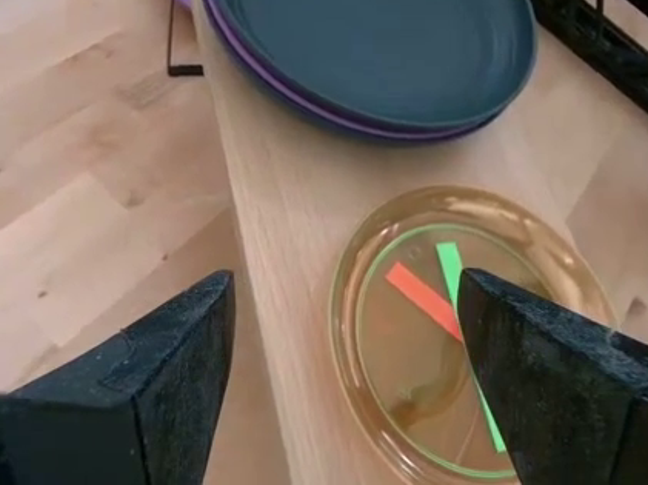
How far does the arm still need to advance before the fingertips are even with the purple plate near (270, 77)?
152 mm

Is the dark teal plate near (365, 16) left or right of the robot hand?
right

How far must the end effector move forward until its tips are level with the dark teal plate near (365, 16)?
211 mm

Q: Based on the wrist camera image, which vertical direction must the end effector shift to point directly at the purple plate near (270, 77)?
up

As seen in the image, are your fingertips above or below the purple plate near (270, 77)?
below

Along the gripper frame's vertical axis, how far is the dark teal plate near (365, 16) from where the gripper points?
up by 64 mm

